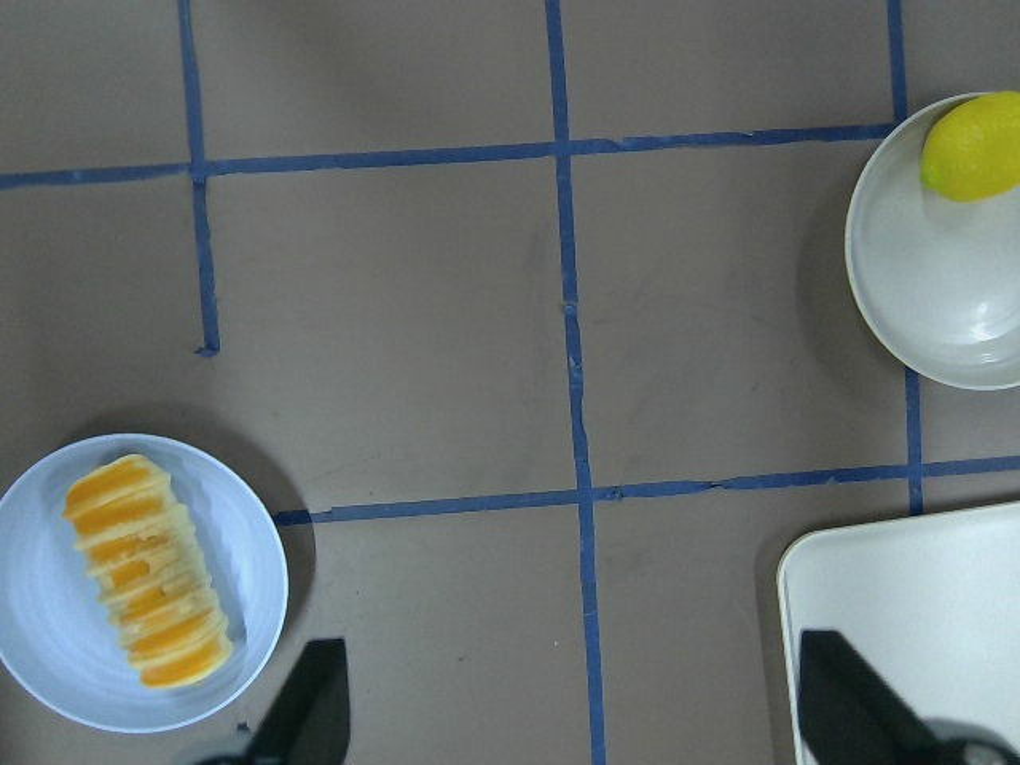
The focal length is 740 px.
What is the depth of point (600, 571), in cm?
52.2
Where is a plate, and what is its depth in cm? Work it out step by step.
Pixel: (61, 652)
Opposite edges: (144, 435), (144, 732)
Span in pixels = 732 - 435 = 297 px
Physical span ≈ 19.9 cm
Distance = focal length · physical span / span in pixels = 740 · 19.9 / 297 = 49.6 cm
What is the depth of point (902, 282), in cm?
51.4
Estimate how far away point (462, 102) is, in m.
0.50
